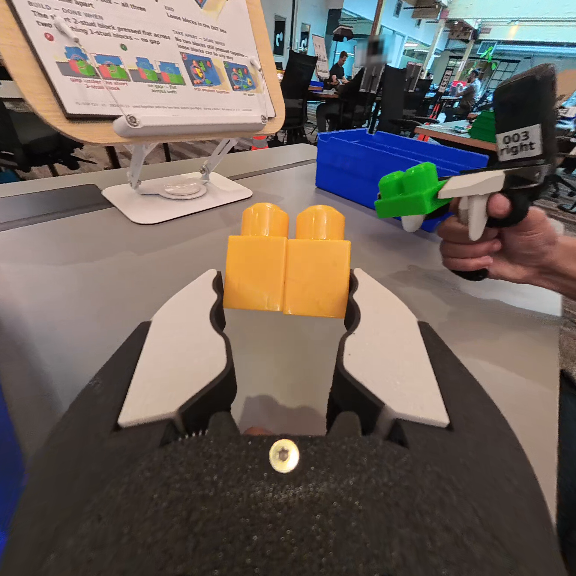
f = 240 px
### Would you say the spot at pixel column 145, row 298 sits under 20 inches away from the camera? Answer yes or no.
Yes

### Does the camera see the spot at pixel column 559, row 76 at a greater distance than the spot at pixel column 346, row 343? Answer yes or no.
Yes

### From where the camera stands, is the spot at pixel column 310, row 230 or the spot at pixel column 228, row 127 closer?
Looks like the spot at pixel column 310, row 230.

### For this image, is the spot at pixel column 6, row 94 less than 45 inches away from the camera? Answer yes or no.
No

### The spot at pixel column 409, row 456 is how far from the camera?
About 1.9 inches from the camera.

